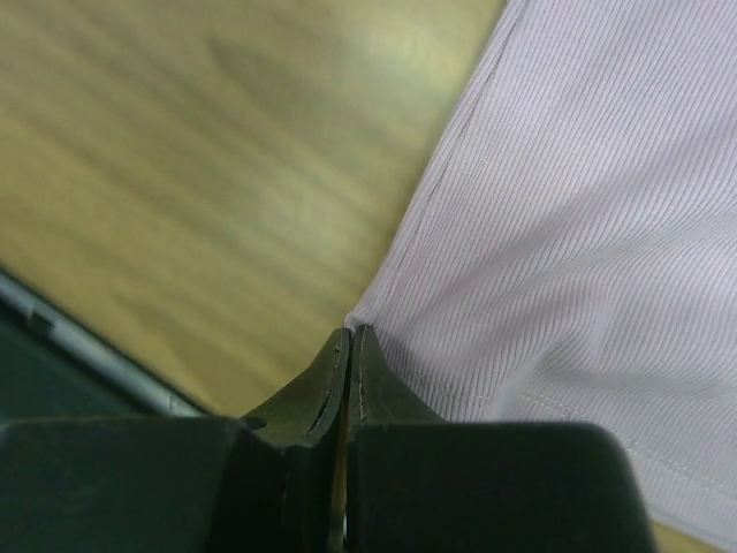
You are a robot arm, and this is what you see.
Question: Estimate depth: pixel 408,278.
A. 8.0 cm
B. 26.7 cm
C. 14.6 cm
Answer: C

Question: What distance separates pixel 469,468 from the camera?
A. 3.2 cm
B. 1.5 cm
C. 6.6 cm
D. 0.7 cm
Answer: A

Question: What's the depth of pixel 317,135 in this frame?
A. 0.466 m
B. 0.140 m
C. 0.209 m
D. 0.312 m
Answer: B

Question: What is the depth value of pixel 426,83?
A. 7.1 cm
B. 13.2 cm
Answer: B

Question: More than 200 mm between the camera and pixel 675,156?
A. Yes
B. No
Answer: B

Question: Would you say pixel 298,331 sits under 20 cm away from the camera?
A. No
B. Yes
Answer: B

